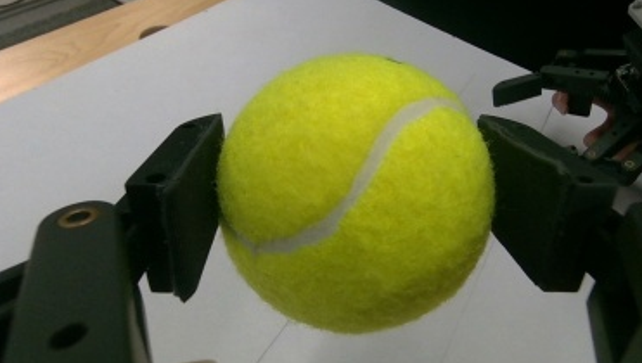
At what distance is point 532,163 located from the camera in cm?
8.5

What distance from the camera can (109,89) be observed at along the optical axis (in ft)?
1.124

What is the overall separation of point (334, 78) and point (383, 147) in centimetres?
1.9

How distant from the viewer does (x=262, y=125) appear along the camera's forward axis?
0.273ft

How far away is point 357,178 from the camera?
2.94 inches

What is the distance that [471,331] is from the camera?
254mm

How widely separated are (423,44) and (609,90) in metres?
0.228

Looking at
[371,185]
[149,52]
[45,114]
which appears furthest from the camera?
[149,52]

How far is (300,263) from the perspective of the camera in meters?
0.081

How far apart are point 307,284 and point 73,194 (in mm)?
259

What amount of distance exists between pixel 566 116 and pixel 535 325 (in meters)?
0.273

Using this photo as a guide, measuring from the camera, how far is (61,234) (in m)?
0.068

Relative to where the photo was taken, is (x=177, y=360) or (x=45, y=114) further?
(x=45, y=114)

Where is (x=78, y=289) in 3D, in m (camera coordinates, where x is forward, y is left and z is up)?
(0.057, 0.037, -0.016)

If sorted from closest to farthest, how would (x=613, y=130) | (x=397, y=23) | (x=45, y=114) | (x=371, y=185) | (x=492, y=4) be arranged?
(x=371, y=185) < (x=613, y=130) < (x=45, y=114) < (x=397, y=23) < (x=492, y=4)

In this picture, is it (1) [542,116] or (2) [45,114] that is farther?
(1) [542,116]

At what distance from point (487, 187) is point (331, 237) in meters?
0.038

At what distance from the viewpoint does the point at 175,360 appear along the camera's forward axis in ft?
0.712

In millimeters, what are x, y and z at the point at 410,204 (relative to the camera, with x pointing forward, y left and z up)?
(75, -18, -5)

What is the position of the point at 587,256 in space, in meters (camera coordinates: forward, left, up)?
(0.079, -0.057, -0.016)

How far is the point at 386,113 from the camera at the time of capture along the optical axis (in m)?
0.077

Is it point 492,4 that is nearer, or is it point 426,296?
point 426,296

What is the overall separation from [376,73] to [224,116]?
0.913 feet
